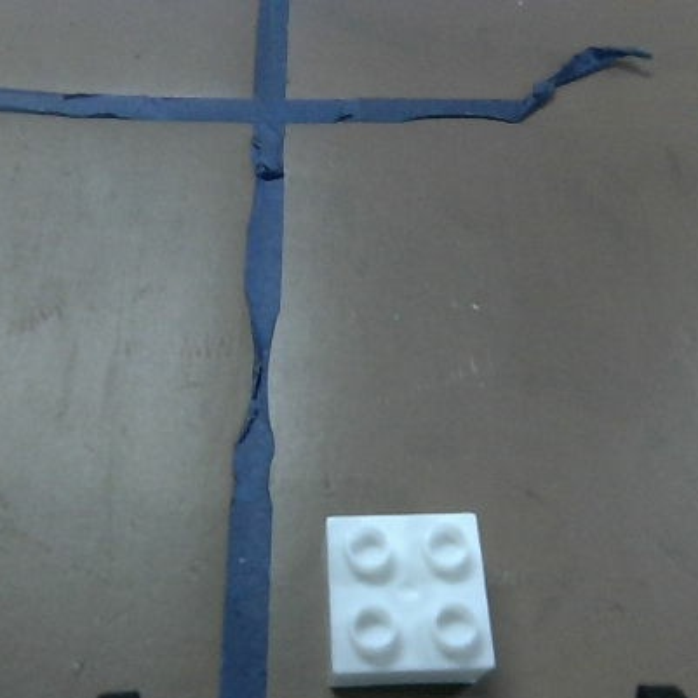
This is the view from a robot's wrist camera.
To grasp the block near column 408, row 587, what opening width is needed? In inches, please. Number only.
1.2
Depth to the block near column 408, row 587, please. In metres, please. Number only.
0.160
